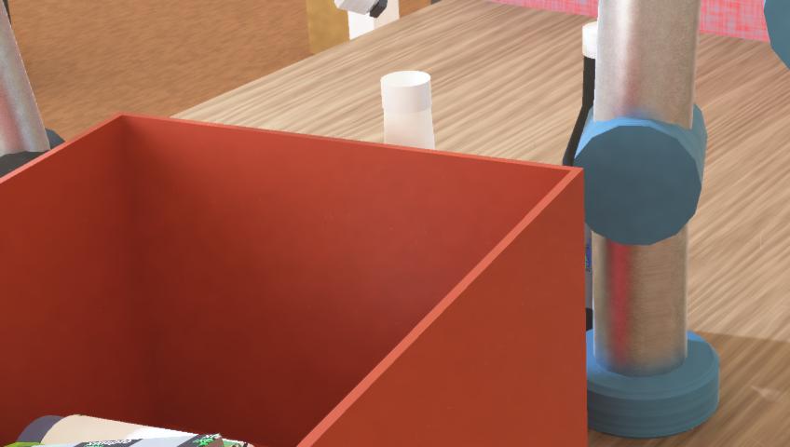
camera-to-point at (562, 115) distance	154.2 cm
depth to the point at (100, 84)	373.2 cm
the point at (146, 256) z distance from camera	99.1 cm
